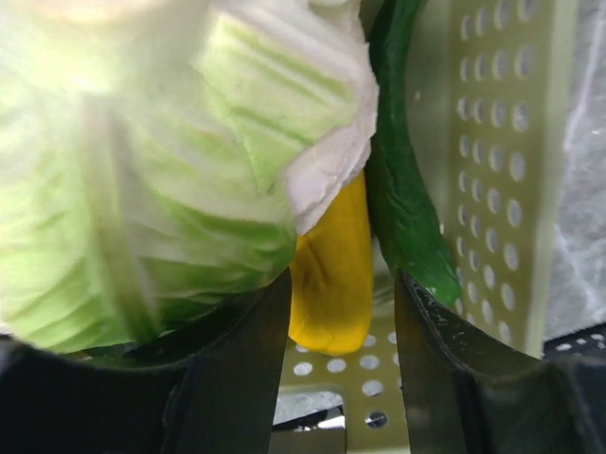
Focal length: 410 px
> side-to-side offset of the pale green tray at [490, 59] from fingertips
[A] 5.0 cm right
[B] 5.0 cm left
A
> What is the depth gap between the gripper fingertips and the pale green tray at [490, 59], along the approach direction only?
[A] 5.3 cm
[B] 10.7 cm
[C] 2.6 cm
A
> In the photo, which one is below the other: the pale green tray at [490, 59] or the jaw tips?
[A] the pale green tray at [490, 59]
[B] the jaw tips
B
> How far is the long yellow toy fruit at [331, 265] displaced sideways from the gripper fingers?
0.4 cm left.
